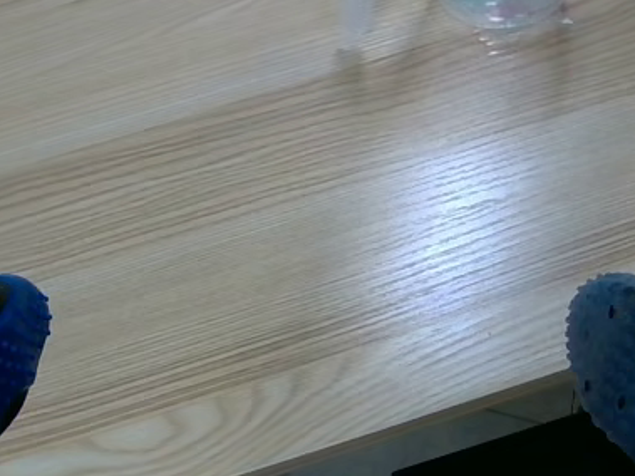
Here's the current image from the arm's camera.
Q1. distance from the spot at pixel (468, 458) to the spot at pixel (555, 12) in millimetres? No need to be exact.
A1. 300

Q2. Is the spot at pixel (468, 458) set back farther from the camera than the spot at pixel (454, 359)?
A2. yes

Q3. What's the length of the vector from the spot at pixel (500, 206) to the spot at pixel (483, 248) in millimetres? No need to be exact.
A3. 25

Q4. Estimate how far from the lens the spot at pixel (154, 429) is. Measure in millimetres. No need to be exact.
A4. 267

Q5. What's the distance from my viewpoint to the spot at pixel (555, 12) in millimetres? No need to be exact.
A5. 384

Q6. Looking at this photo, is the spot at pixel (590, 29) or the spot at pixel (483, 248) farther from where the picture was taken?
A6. spot at pixel (590, 29)

